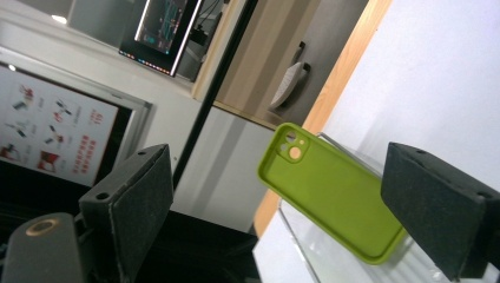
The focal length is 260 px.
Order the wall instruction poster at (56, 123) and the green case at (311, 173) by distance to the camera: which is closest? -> green case
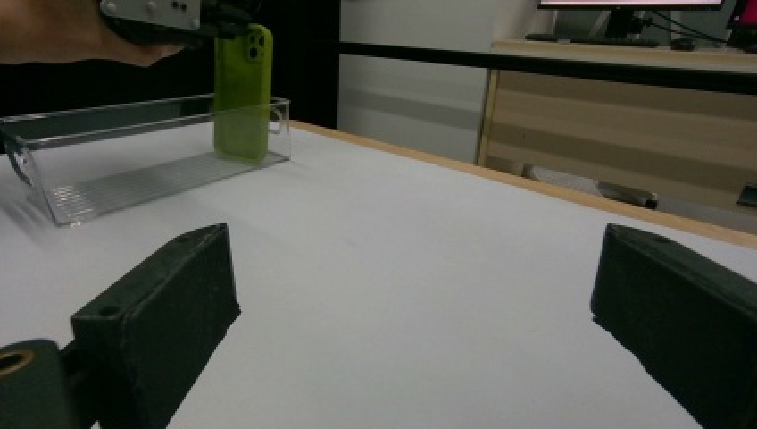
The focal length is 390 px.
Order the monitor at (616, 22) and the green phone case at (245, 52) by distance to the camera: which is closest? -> green phone case
